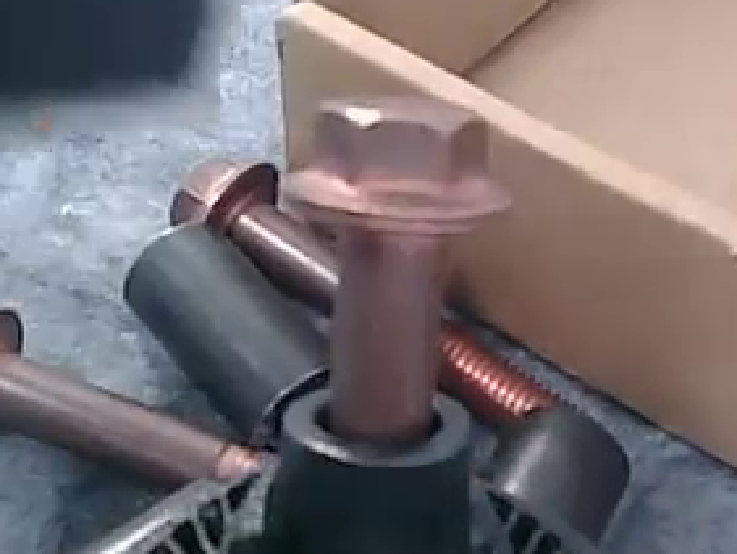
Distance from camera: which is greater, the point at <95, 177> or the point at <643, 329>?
the point at <95, 177>
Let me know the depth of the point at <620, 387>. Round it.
approximately 7 in
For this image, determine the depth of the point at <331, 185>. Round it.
approximately 4 in
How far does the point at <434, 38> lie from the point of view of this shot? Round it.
approximately 8 in
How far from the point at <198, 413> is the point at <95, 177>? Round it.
approximately 2 in
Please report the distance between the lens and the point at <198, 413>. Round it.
approximately 7 in
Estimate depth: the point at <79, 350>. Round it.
approximately 7 in
